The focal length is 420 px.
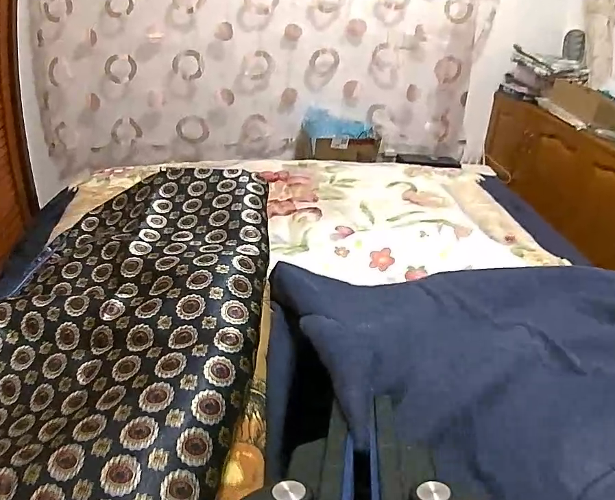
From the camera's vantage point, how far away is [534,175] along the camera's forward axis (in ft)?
5.791

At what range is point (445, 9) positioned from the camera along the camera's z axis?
171.7 cm

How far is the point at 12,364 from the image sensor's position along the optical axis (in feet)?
0.580

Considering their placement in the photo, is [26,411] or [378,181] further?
[378,181]

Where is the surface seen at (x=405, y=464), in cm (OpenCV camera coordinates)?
(2.1, 4.6, 8.2)

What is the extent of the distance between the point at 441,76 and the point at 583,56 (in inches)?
30.69

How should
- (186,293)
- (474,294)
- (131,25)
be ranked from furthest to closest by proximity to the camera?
(131,25) → (474,294) → (186,293)

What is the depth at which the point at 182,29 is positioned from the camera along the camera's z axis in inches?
64.35

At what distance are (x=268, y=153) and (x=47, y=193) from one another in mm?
1150

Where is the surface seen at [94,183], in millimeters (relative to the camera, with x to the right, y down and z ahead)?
(-628, -210, 1129)

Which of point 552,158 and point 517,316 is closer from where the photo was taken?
point 517,316

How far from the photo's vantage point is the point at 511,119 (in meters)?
1.898

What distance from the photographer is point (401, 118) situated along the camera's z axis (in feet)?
6.480

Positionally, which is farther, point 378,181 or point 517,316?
point 378,181

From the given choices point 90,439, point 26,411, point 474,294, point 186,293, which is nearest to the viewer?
point 90,439

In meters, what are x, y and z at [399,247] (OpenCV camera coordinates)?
(0.180, -0.007, 0.823)

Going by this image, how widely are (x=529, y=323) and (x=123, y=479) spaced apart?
230mm

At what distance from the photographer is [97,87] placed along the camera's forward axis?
1.676 m

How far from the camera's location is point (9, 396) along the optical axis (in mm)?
164

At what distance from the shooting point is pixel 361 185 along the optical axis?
1.246 metres

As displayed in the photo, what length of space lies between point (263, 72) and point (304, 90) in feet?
0.680

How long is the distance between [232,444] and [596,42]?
7.433 ft

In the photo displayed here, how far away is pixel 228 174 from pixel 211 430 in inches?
8.64
